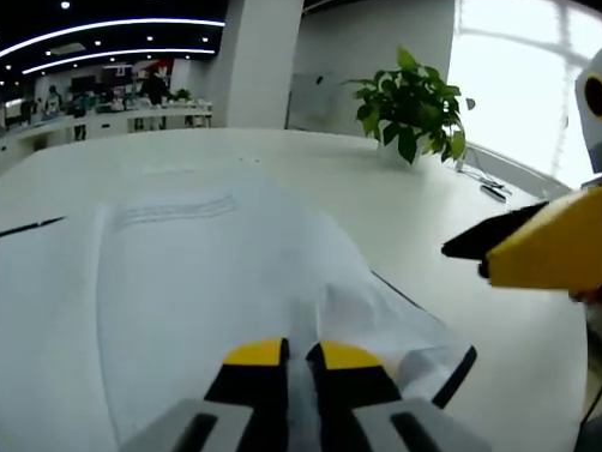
Query: Would pixel (373, 209) be farther from the viewpoint than pixel (148, 215)? Return a boolean.
Result: true
Query: For pixel (423, 28) and pixel (378, 178), how much farther from the camera is the first in millimeters?
Result: 1280 mm
Query: What depth would a depth sensor at the camera report for pixel (149, 58) in millimeters?
Result: 4512 mm
